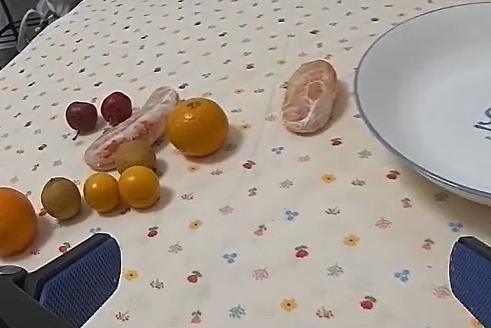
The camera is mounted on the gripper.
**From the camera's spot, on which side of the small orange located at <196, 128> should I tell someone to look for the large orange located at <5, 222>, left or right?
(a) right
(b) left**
(b)

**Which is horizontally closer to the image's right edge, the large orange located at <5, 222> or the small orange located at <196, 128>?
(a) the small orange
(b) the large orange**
(a)

